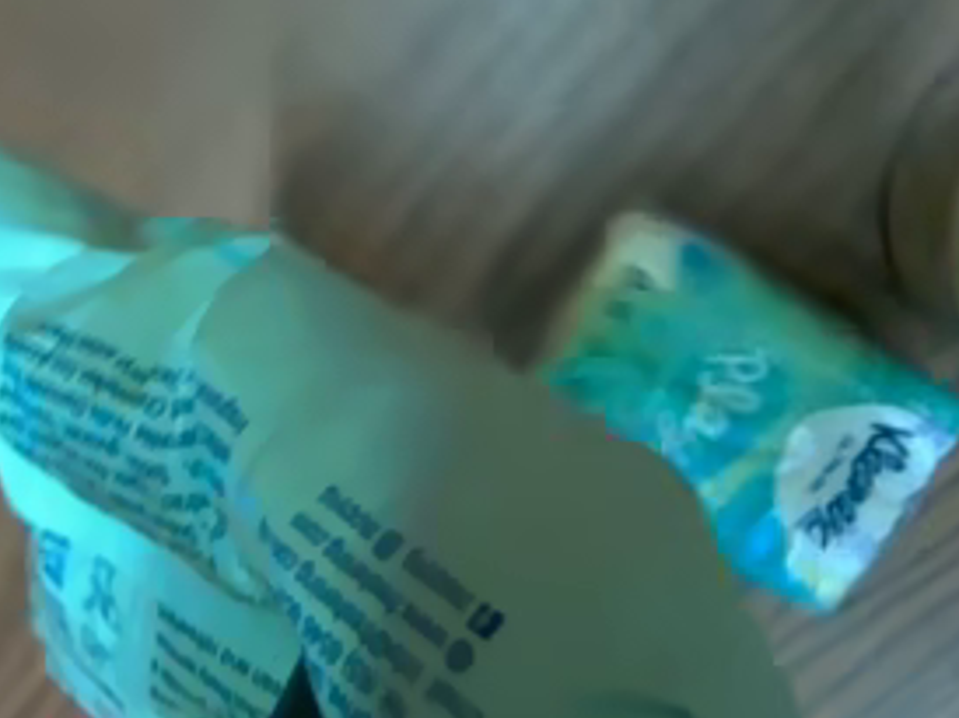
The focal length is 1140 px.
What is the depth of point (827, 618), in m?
0.246
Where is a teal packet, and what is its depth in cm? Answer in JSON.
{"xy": [799, 429], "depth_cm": 21.2}
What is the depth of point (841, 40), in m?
0.230
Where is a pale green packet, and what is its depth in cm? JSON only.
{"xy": [302, 492], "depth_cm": 8.0}
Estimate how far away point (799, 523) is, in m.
0.216
